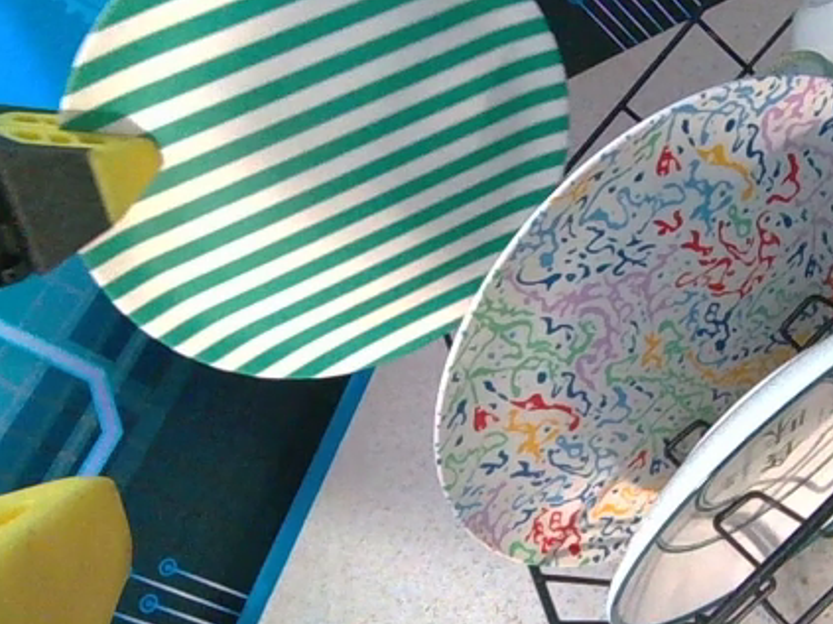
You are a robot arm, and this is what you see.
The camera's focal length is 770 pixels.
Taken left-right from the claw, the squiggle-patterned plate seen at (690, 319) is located 8.2 centimeters to the right.
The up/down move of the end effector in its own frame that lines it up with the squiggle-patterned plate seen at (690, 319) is 11.1 centimeters down.
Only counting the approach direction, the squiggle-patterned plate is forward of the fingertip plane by 21.4 centimeters.
